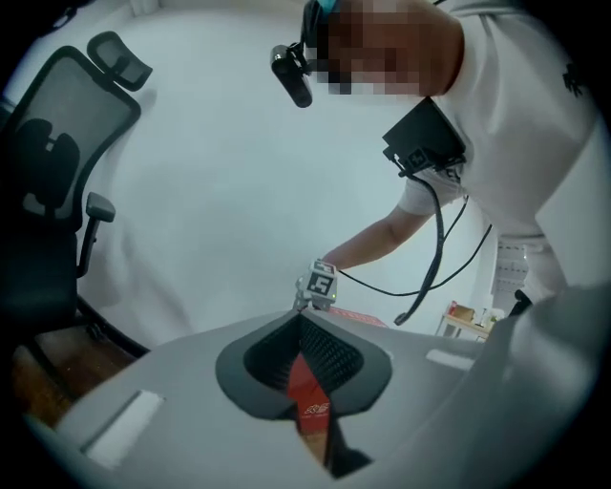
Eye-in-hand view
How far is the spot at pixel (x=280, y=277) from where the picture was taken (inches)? 18.2 in
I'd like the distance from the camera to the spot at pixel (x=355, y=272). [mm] 538 mm
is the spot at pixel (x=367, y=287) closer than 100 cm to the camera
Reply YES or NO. YES
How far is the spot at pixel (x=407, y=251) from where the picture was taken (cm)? 62.1 cm
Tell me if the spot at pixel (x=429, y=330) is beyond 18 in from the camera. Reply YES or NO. YES
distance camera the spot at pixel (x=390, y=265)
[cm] 59.1 cm
